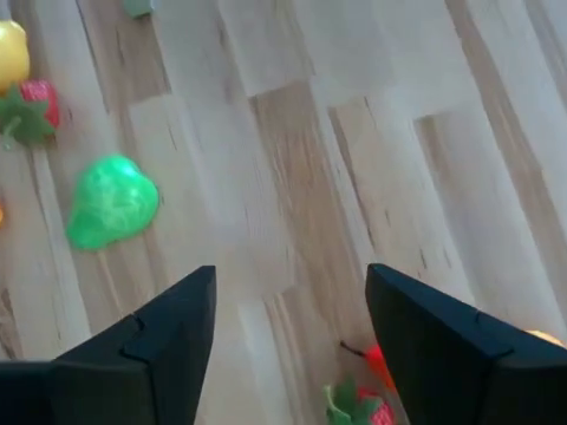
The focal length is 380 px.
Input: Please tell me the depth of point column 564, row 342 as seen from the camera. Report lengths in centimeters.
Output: around 22.6 cm
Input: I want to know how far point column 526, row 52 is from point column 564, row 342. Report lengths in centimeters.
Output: around 17.3 cm
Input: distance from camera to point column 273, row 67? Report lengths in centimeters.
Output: around 23.7 cm
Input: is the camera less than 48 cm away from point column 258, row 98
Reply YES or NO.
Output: YES
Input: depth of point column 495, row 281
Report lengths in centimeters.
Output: around 22.8 cm
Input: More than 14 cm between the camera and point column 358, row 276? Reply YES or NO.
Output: YES
